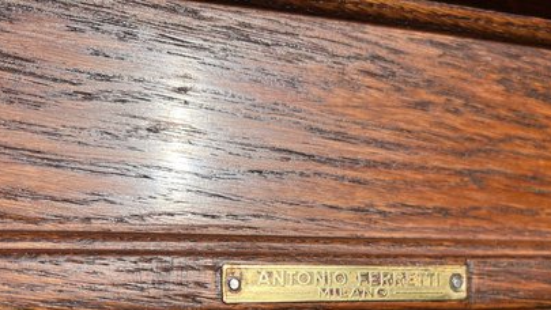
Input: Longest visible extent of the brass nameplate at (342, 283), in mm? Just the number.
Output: 65
